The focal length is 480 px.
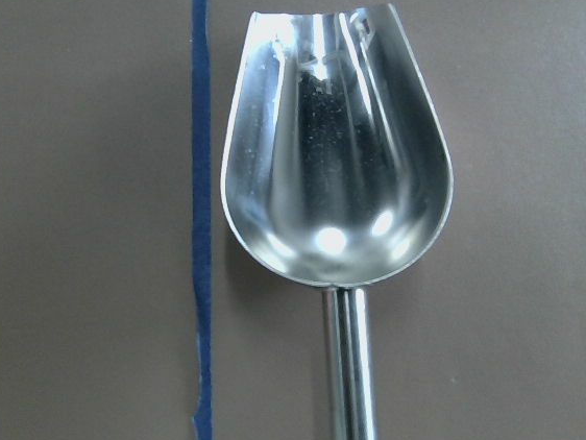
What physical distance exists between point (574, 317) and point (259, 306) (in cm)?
15.7

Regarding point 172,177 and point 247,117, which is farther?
point 172,177

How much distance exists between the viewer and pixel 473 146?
248 mm

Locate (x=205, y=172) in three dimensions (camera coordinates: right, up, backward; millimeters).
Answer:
(-45, 25, -252)

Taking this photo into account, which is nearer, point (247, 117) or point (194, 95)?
point (247, 117)

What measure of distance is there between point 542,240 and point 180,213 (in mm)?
185

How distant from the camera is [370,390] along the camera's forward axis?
23.2 cm

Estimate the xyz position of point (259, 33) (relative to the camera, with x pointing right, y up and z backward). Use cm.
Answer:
(-1.7, 9.5, -24.3)

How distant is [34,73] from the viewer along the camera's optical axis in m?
0.26

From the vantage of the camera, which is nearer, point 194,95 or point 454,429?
point 454,429

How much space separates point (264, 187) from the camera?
0.23 metres

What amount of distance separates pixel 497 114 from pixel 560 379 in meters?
0.14

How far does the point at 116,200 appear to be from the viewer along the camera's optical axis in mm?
252

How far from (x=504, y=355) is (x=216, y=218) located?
159mm

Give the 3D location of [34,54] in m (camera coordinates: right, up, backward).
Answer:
(-0.140, 0.090, -0.262)

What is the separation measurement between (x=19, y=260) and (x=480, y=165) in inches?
9.52

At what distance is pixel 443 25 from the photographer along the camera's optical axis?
10.04 inches

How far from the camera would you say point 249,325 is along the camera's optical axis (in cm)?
24.2

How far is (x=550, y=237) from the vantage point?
0.24 m

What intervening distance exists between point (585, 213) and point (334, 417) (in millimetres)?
162

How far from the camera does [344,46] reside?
244 millimetres
